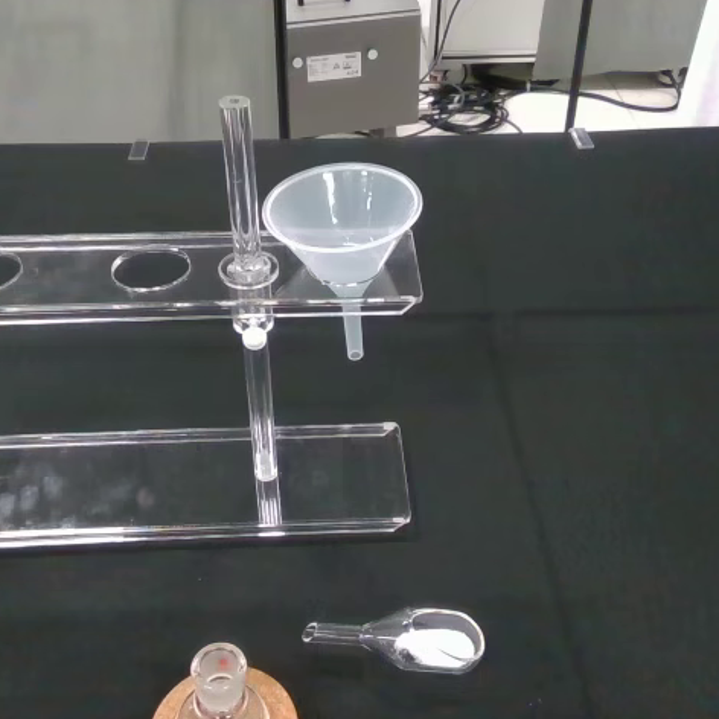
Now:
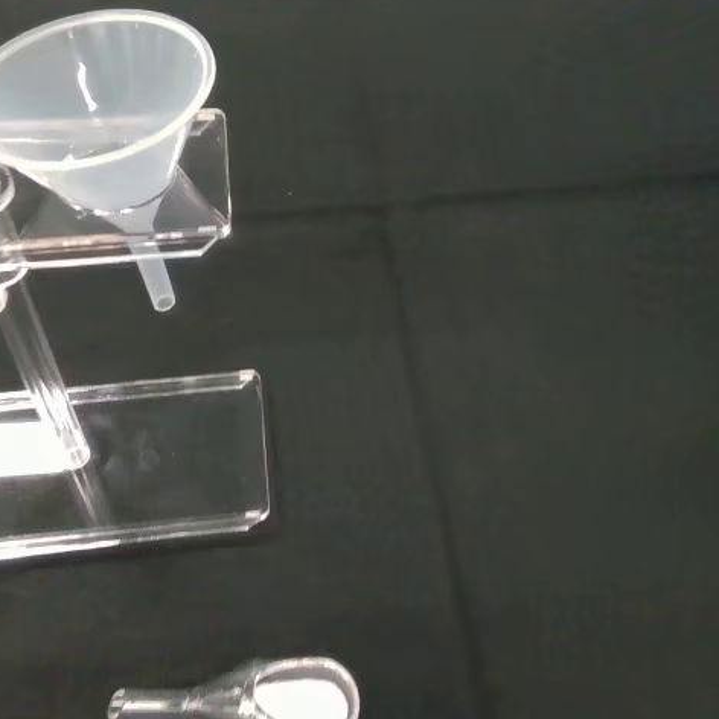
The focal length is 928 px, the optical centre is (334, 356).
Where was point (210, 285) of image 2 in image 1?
[359, 362]
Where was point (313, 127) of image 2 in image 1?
[434, 254]
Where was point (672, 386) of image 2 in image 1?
[717, 453]
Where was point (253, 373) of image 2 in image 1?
[394, 425]
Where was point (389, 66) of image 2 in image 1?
[492, 212]
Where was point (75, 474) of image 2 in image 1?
[266, 485]
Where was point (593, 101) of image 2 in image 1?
[655, 246]
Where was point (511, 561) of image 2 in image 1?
[592, 565]
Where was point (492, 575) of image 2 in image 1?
[578, 573]
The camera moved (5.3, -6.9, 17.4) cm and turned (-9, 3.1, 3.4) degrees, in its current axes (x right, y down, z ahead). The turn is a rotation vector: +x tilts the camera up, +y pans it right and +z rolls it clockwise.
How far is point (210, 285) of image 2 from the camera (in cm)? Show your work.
Same point in image 1: (359, 362)
Lens distortion: small
Without the rotation = (359, 362) rotated by (9, -3.1, -3.4) degrees = (305, 215)
Parallax in x = 305 - 210 = 95 px
Pixels from centre = 305 - 334 = -29 px
Depth = (focal length * move right - pixels from centre * move ahead) / parallax = (928 * 5.3 - (-29) * 17.4) / 95 = (4918.4 - (-504.6)) / 95 = 5423 / 95 = 57.1 cm
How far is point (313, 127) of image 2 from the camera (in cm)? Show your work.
Same point in image 1: (434, 254)
Lens distortion: small
Without the rotation = (434, 254) rotated by (9, -3.1, -3.4) degrees = (375, 99)
Parallax in x = 375 - 313 = 62 px
Pixels from centre = 375 - 334 = 41 px
Depth = (focal length * move right - pixels from centre * move ahead) / parallax = (928 * 5.3 - 41 * 17.4) / 62 = (4918.4 - 713.4) / 62 = 4205 / 62 = 67.8 cm
